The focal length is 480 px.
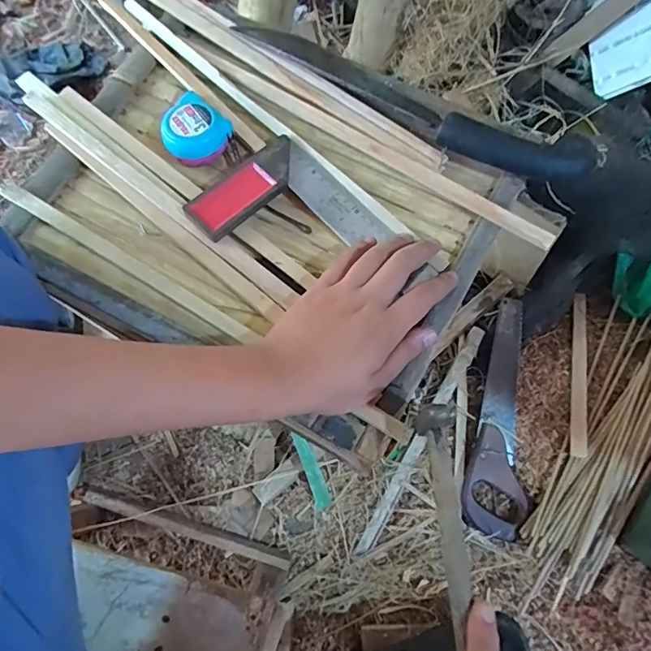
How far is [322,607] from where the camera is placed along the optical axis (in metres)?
0.68

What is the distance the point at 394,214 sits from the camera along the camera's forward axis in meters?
0.44

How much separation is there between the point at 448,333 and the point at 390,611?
41.3cm

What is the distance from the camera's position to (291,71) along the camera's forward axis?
1.520 feet

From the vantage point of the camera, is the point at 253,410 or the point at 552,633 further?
the point at 552,633

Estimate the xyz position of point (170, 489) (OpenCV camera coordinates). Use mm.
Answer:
(-234, 246, 725)

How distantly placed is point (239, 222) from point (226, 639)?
0.42 metres

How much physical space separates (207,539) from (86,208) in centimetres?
49.1

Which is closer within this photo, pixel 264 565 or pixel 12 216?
pixel 12 216

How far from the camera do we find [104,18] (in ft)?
3.42

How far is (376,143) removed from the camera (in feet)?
1.49

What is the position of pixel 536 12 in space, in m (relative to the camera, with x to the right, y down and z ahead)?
(0.345, -0.512, 0.788)

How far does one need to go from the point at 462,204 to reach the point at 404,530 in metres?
0.50

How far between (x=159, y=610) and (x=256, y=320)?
331mm

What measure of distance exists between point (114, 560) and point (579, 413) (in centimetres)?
64.5

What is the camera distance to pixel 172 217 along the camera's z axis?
16.62 inches

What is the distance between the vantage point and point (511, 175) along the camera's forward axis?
436 mm

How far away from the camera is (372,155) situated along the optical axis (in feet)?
1.48

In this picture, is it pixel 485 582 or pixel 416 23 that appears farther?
pixel 416 23

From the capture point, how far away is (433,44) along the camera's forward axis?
2.666 ft

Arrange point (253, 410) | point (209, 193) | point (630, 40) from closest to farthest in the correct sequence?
point (253, 410) → point (209, 193) → point (630, 40)

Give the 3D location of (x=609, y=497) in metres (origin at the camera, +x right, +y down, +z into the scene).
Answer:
(0.392, 0.238, 0.666)

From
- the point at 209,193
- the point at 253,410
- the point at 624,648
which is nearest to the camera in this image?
the point at 253,410
